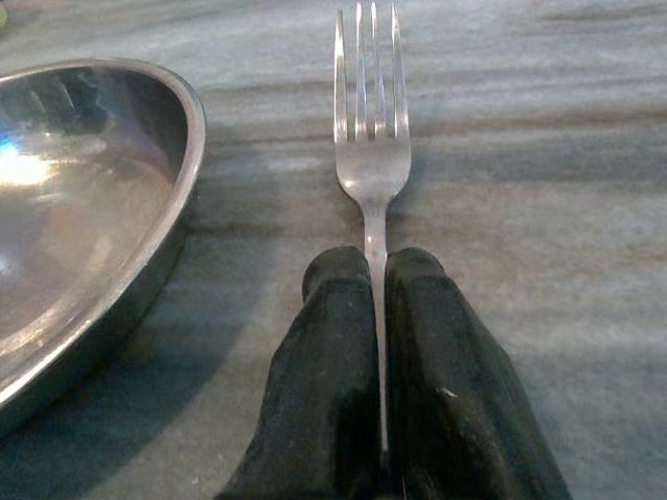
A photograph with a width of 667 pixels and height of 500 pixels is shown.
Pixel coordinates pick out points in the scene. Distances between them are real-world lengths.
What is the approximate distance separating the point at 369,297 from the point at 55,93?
0.144 meters

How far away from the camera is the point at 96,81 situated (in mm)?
148

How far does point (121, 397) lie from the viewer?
96mm

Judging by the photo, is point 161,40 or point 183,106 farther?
point 161,40

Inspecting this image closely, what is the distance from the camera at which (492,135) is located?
0.436 feet

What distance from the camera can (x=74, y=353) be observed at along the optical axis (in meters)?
0.081

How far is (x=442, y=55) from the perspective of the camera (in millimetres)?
170

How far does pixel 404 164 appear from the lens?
0.130 metres

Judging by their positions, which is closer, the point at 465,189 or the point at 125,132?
the point at 465,189

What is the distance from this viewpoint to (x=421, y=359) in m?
0.062

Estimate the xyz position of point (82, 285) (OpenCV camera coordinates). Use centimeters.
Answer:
(-7.0, 1.2, 12.0)

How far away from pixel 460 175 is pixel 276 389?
8.8 centimetres

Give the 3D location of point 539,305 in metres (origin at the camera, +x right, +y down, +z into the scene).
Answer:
(0.047, 0.014, 0.094)

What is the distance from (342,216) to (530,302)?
0.178 feet

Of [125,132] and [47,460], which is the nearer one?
[47,460]

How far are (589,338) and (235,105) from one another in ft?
0.478

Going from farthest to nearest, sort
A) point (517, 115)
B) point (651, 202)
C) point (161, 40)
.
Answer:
point (161, 40), point (517, 115), point (651, 202)

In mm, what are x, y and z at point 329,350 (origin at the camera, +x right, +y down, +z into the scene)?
(0, 16, 62)

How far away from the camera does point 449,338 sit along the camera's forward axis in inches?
2.52

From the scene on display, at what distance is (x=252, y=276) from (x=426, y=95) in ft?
0.303

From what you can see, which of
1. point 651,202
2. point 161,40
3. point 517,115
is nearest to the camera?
point 651,202

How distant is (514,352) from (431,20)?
0.536ft

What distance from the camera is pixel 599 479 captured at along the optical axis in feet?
0.232
